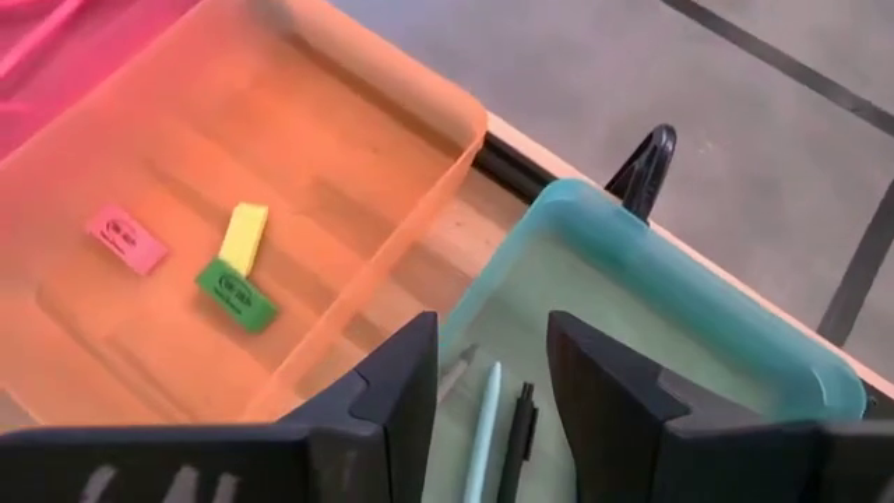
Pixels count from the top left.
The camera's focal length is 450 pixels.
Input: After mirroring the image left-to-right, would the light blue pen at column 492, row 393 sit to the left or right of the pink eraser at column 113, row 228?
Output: left
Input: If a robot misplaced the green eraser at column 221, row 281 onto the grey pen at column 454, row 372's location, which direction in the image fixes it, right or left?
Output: left
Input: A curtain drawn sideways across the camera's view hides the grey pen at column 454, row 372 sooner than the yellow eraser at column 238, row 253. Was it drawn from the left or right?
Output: right
